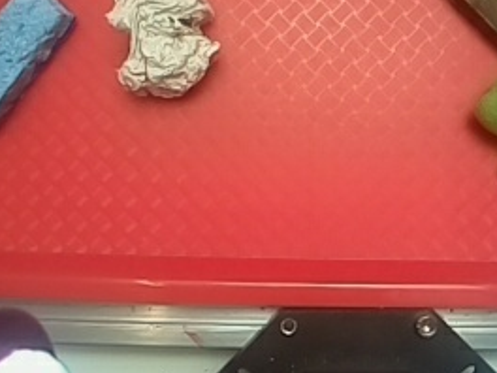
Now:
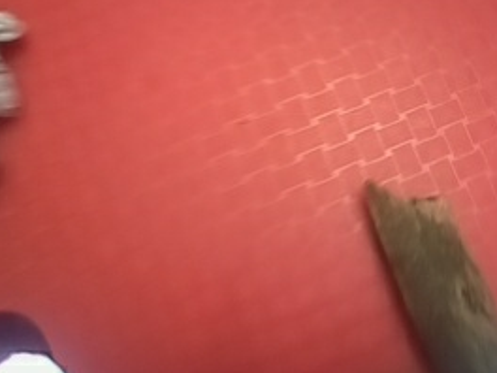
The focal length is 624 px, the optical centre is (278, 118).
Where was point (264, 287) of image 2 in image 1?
[404, 55]
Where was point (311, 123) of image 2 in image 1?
out of view
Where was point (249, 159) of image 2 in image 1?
out of view
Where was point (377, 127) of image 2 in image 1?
out of view
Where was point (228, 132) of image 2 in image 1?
out of view
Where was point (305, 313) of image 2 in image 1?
[433, 59]
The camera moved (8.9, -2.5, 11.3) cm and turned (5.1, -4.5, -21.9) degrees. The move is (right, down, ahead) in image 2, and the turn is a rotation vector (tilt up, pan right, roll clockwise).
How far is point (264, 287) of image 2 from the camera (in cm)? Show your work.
Match in image 1: (404, 55)
Lens distortion: small
With the camera's turn undone = (404, 55) rotated by (-5.1, 4.5, 21.9) degrees = (459, 171)
Disparity in x = 459 - 264 = 195 px
Pixels from centre = 459 - 278 = 181 px
Depth = (focal length * move right - pixels from centre * move ahead) / disparity = (624 * 8.9 - 181 * 11.3) / 195 = (5553.6 - 2045.3) / 195 = 3508.3 / 195 = 18.0 cm
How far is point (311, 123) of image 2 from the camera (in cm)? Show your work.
Match in image 1: out of view, so can't triangulate
Depth ≈ 19.0 cm
